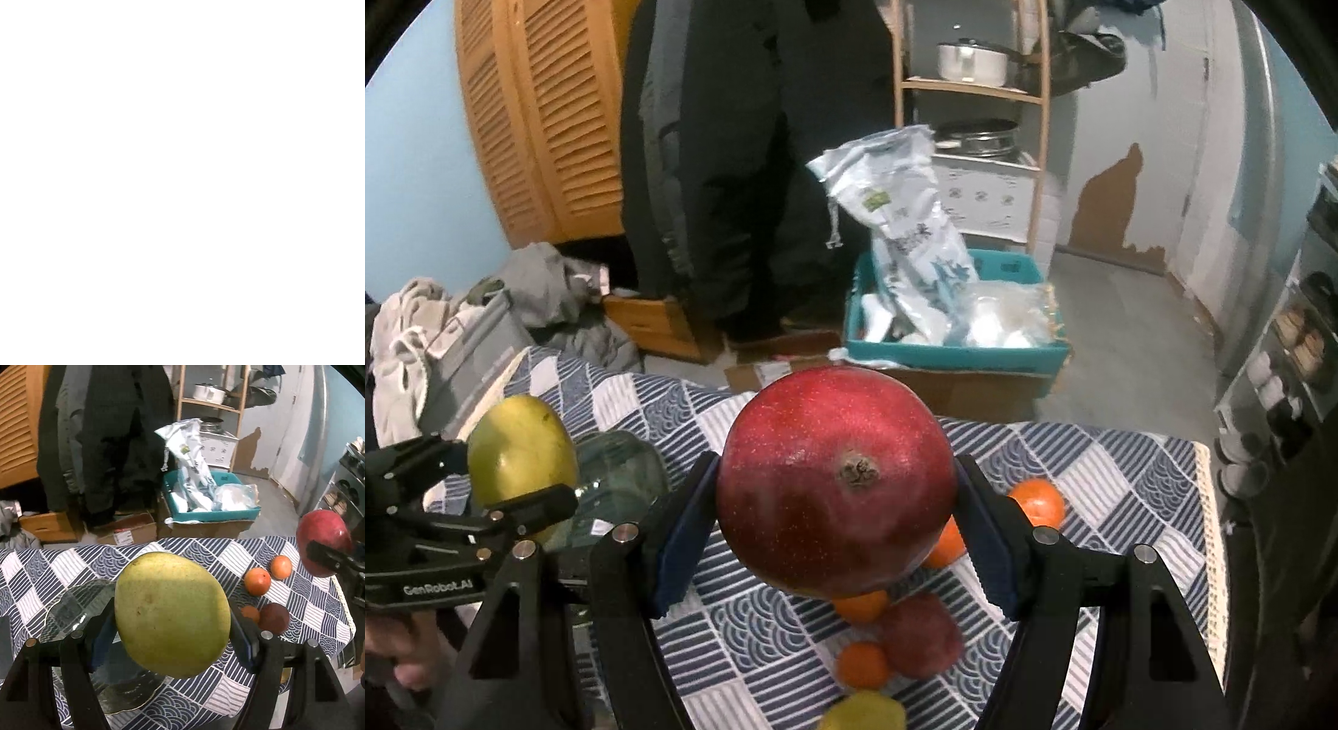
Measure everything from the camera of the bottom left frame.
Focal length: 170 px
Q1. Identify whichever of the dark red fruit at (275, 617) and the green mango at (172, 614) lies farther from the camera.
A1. the dark red fruit

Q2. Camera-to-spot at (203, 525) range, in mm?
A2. 590 millimetres

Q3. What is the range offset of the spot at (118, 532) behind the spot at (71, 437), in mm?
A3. 367 millimetres

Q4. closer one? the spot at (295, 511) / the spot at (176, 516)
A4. the spot at (176, 516)

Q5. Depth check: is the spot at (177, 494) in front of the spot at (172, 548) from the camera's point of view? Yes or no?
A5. no

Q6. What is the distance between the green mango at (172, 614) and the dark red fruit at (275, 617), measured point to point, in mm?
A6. 300 millimetres

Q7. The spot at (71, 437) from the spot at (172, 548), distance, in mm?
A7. 454 millimetres

